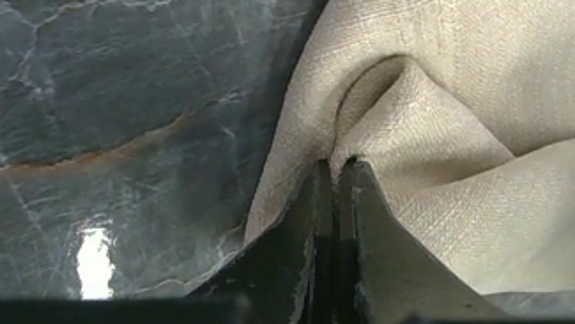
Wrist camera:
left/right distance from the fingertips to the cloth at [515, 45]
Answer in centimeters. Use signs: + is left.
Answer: -4.8
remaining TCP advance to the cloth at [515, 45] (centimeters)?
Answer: 4.9
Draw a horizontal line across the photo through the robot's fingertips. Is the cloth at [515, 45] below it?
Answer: no
